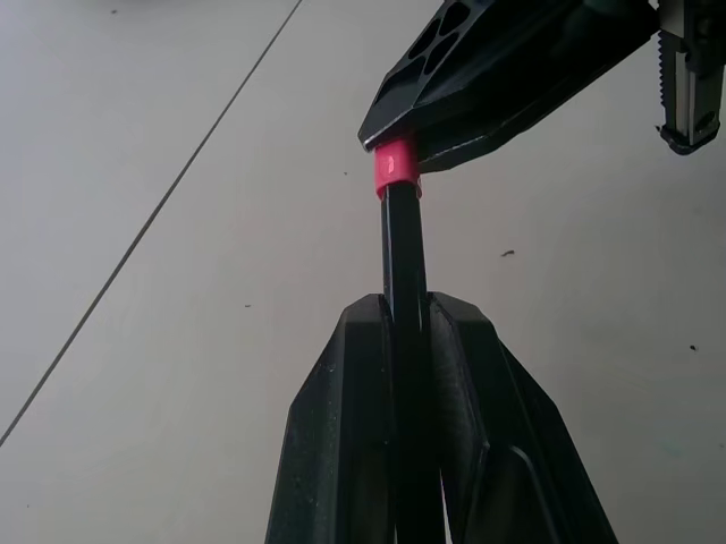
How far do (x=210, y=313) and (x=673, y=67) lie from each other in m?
0.16

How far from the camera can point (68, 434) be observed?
14.5 centimetres

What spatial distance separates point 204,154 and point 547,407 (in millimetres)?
204

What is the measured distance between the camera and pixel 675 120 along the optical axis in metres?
0.12

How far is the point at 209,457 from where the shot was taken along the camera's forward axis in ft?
0.46

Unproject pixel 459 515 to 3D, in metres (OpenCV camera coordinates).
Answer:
(0.015, 0.036, 0.066)

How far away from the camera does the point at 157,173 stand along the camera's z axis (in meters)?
0.21

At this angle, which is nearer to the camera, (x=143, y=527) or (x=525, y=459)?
(x=525, y=459)

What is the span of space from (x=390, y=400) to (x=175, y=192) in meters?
0.18

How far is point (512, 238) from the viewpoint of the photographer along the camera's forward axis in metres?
0.18

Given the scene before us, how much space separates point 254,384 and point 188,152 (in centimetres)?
13.1

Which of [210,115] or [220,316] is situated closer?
[220,316]

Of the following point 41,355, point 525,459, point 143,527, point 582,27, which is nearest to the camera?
point 525,459

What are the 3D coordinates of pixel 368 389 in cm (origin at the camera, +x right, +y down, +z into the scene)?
(0.1, 1.7, 6.4)

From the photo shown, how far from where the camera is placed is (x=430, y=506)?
0.237 feet

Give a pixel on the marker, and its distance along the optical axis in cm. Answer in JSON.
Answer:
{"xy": [402, 244], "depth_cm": 9.7}

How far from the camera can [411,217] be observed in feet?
0.33

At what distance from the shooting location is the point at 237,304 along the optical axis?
173 mm
